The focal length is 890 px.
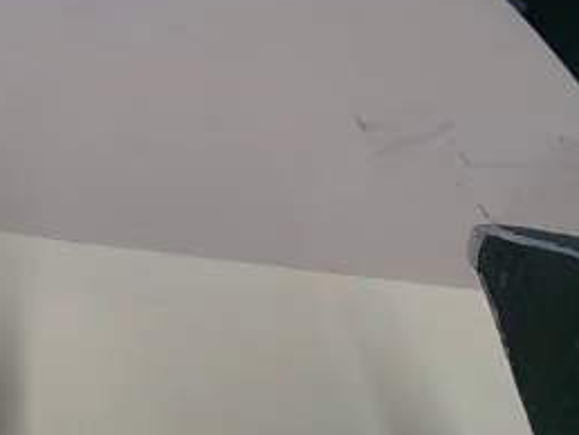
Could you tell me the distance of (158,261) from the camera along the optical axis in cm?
19.3

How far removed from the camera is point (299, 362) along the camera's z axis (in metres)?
0.184

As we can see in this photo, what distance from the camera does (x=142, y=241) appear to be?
0.645ft

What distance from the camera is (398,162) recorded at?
27.9 cm

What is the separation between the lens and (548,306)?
95 mm

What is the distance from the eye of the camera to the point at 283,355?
0.184 m

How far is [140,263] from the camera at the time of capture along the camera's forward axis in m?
0.190

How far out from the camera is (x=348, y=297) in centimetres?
20.9

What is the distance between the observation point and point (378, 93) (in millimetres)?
311
